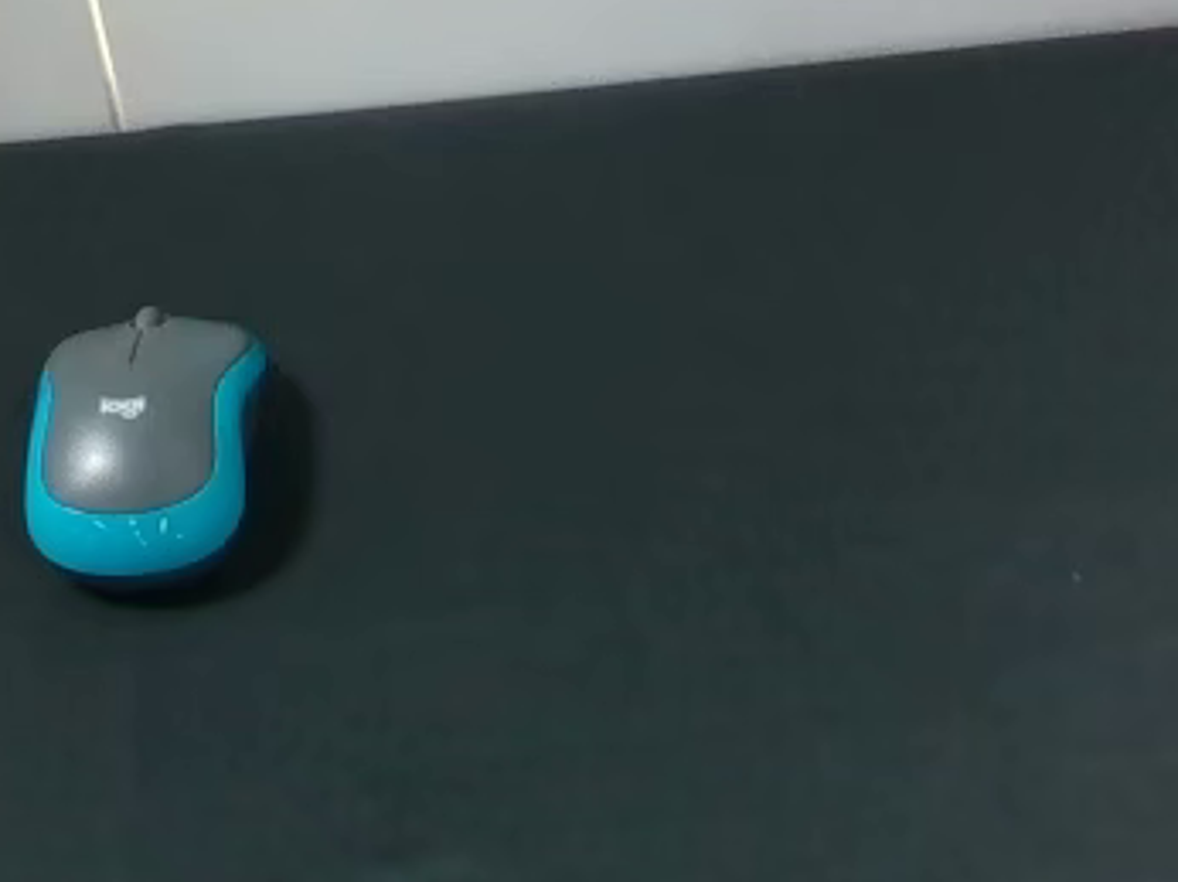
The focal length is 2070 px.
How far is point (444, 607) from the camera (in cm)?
49.7
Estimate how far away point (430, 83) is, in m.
0.646
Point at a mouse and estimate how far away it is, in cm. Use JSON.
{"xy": [144, 403], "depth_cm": 50.2}
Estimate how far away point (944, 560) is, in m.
0.495
